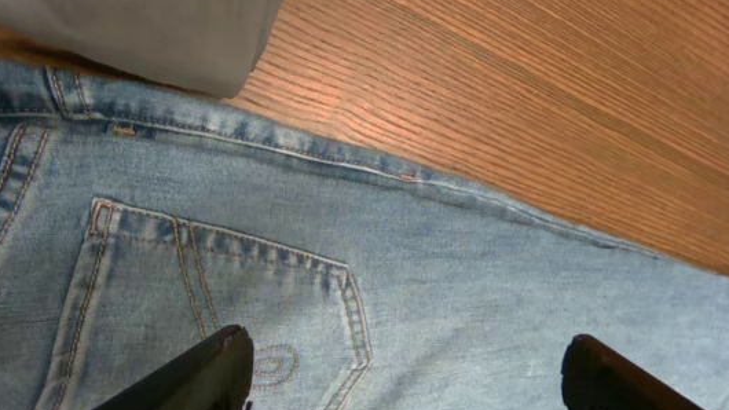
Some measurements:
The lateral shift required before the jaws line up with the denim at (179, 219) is 10 centimetres to the left.
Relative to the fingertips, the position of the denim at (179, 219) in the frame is higher.
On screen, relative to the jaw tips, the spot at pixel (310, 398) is lower.
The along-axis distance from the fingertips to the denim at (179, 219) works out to 10 centimetres.
